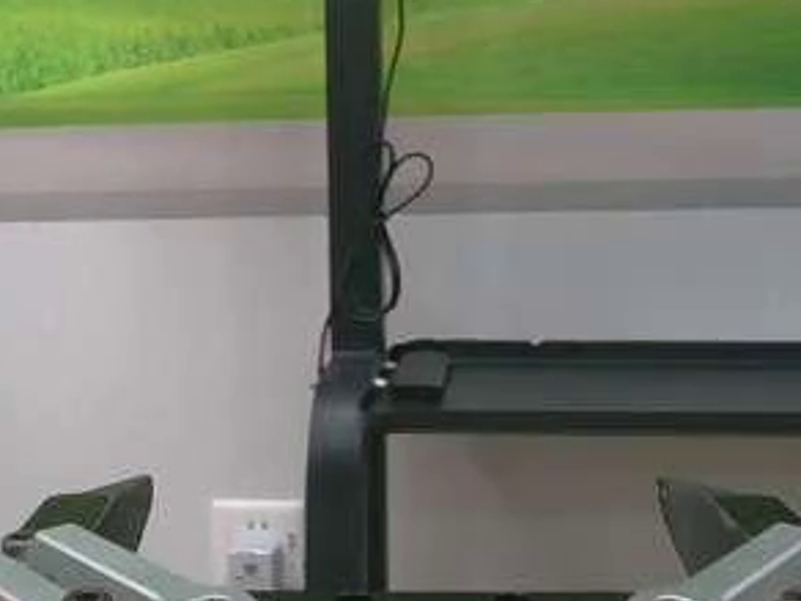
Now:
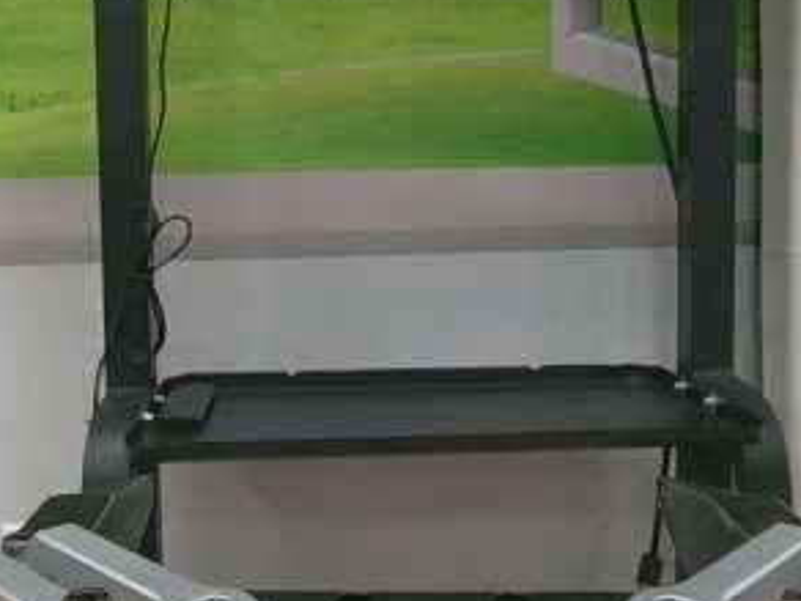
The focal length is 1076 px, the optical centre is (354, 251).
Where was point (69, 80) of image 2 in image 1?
[289, 14]
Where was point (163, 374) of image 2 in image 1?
[391, 339]
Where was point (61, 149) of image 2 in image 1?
[284, 89]
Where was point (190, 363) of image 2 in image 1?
[418, 330]
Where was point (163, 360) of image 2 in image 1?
[391, 324]
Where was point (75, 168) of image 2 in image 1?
[299, 110]
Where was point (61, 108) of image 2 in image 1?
[282, 43]
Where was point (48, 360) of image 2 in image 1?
[265, 322]
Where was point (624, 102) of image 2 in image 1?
out of view
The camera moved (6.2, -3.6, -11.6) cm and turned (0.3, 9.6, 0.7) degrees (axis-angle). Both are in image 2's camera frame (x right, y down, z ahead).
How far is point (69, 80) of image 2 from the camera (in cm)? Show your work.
Match in image 1: (289, 14)
Lens distortion: small
Corrected for the turn = (289, 14) rotated by (-0.3, -9.6, -0.7) degrees = (102, 16)
Disparity in y = 16 - 80 = -64 px
Pixels from centre = 16 - 251 = -235 px
Depth = (focal length * move down - pixels from centre * move ahead) / disparity = (1076 * (-3.6) - (-235) * (-11.6)) / (-64) = (-3873.6 - 2726) / (-64) = -6599.6 / (-64) = 103.1 cm
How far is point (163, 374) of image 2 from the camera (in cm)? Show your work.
Match in image 1: (391, 339)
Lens distortion: small
Corrected for the turn = (391, 339) rotated by (-0.3, -9.6, -0.7) degrees = (211, 346)
Disparity in x = 211 - 163 = 48 px
Pixels from centre = 211 - 354 = -143 px
Depth = (focal length * move right - pixels from centre * move ahead) / disparity = (1076 * 6.2 - (-143) * (-11.6)) / 48 = (6671.2 - 1658.8) / 48 = 5012.4 / 48 = 104.4 cm
